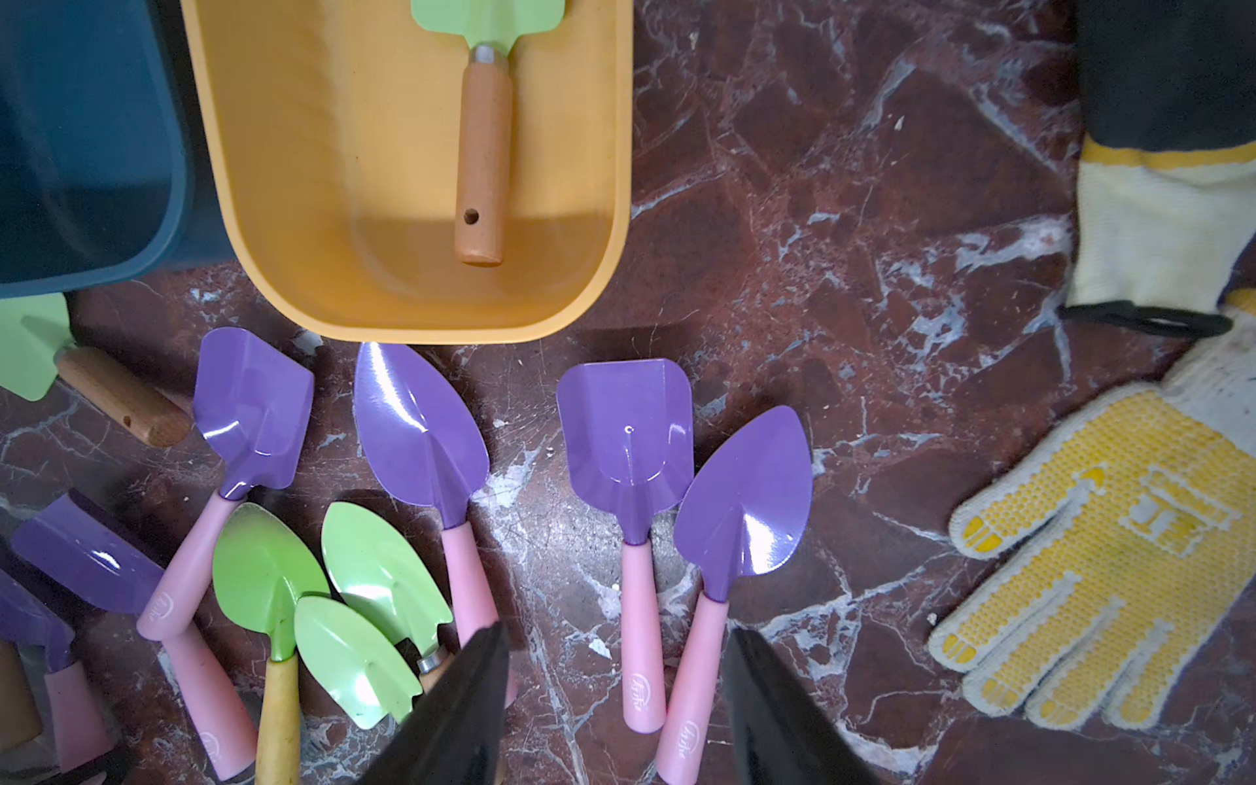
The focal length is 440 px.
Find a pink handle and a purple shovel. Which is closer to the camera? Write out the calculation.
Pink handle: pixel (185, 581), depth ≈ 27.4 cm
Purple shovel: pixel (625, 404), depth ≈ 23.1 cm
Compare the depths: 23.1 < 27.4
Closer to the camera: purple shovel
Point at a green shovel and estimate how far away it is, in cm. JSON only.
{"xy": [268, 570], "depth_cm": 28.5}
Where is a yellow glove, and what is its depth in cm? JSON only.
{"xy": [1083, 628], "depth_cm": 24.3}
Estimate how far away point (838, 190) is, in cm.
21.5
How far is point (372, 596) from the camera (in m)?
0.287
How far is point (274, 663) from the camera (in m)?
0.294
